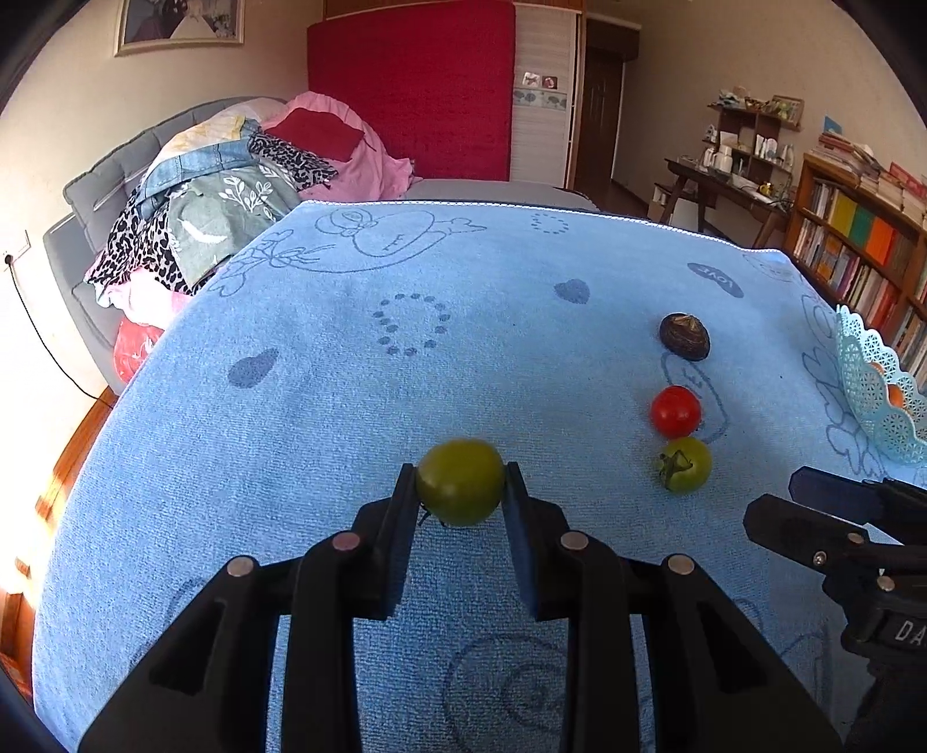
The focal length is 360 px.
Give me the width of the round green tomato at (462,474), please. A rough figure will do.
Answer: 3 cm
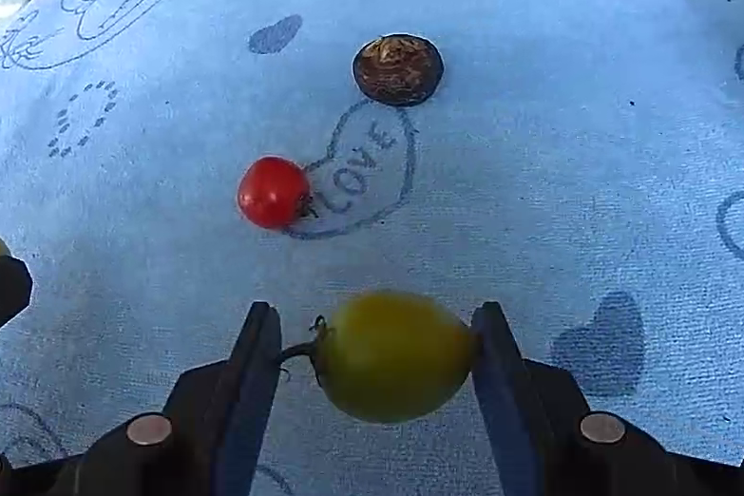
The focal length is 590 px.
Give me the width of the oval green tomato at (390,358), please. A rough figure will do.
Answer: 3 cm
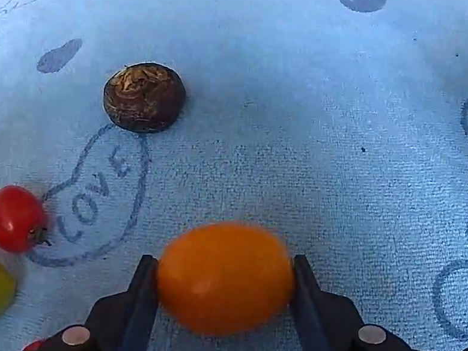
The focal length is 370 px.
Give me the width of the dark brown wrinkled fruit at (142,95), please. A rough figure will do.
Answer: 4 cm
